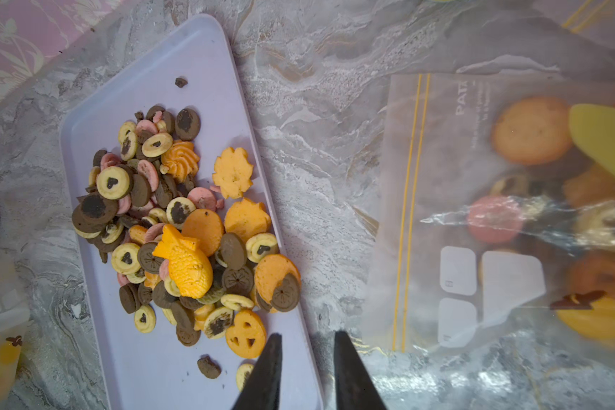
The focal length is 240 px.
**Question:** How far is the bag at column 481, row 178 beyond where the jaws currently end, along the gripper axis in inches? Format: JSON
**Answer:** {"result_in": 3.9}

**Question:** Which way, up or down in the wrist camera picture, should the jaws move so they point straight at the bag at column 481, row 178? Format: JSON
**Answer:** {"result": "up"}

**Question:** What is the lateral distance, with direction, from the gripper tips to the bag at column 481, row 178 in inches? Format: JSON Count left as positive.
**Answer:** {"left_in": -4.9}

